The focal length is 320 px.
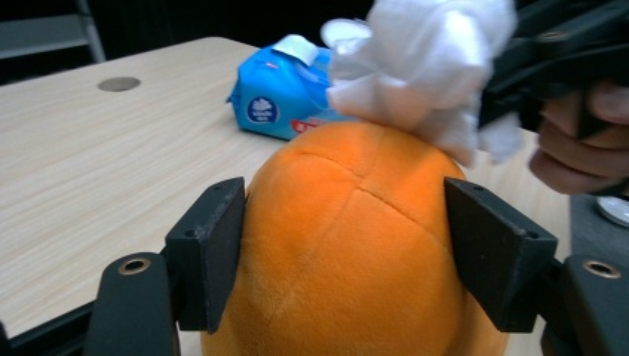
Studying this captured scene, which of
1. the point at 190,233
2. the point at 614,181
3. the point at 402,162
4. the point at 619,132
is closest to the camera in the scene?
the point at 190,233

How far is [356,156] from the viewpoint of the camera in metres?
0.090

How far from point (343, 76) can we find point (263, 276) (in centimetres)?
7.2

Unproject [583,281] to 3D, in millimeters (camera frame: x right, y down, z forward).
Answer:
(49, 19, 58)

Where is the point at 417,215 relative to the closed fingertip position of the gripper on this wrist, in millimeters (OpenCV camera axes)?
(17, 2, -29)

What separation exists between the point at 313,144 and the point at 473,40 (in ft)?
0.166

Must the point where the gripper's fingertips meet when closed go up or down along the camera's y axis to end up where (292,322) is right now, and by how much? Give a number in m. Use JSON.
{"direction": "down", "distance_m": 0.027}

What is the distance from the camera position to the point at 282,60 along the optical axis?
0.324 metres

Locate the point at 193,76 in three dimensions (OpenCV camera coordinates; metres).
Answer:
(-0.171, -0.145, 0.455)

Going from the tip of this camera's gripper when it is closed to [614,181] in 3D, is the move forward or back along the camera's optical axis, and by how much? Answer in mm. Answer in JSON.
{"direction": "forward", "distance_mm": 47}

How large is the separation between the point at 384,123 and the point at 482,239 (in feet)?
0.135

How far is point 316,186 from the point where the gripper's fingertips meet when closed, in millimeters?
29

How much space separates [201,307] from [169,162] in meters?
0.256

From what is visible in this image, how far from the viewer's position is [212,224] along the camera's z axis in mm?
71

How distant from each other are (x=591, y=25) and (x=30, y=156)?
392 mm

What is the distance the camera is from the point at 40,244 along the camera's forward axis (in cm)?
21.5

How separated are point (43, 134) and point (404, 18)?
36.9 cm

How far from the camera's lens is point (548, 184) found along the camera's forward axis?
177 mm

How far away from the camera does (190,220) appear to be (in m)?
0.072

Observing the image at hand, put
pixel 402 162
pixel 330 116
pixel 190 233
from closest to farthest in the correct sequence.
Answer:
pixel 190 233 < pixel 402 162 < pixel 330 116

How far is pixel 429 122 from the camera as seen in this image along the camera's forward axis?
10.0 centimetres

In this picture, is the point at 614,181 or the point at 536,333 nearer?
the point at 614,181

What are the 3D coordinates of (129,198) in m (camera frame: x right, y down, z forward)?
(-0.148, 0.016, 0.256)

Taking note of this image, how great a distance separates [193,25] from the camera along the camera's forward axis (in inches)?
54.87

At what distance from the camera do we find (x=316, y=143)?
0.096m

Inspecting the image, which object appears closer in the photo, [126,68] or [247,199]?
[247,199]

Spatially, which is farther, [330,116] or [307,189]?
[330,116]
